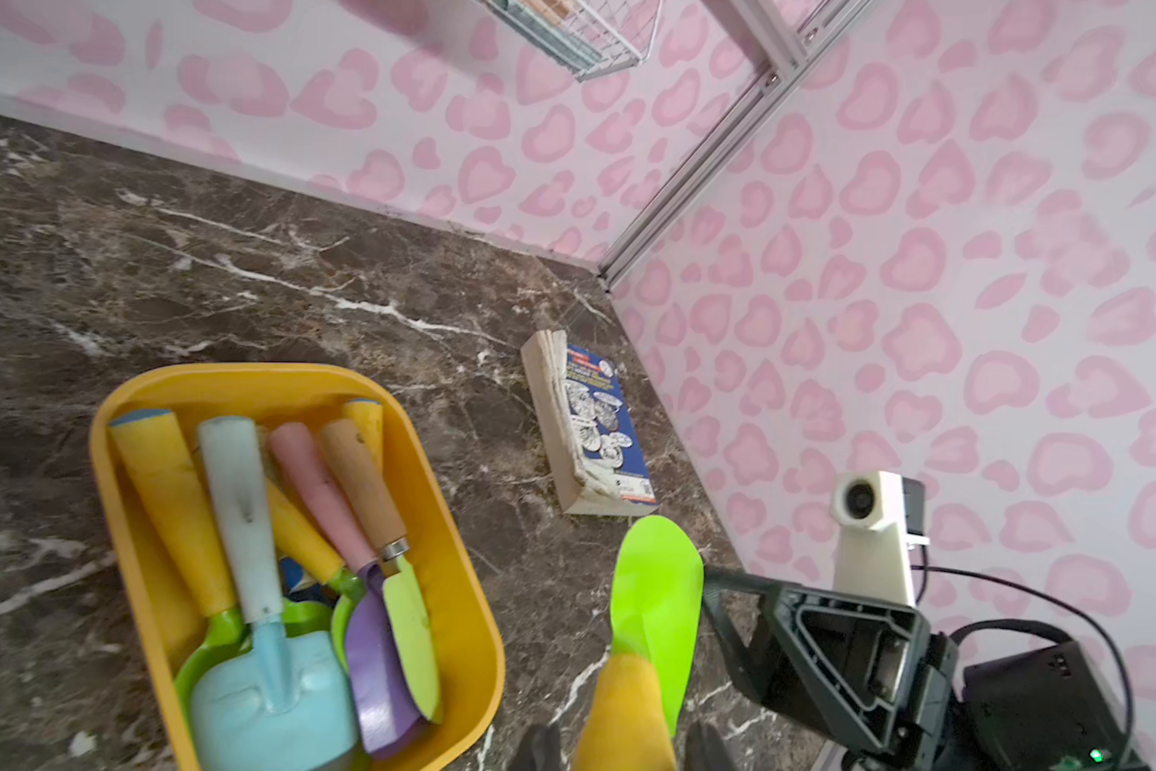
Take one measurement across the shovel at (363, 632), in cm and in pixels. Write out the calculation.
Physical size ≈ 19.5 cm
Opposite edges: (298, 423), (400, 747)
Apparent size = √((400 − 298)² + (747 − 423)²) = 340 px
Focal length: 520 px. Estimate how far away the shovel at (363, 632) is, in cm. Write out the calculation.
Distance = focal length × physical size / apparent size = 520 × 19.5 / 340 = 29.8 cm
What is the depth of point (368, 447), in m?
0.34
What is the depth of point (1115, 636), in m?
0.56
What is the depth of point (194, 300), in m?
0.38
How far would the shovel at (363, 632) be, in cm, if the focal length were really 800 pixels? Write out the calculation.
Distance = focal length × physical size / apparent size = 800 × 19.5 / 340 = 45.9 cm
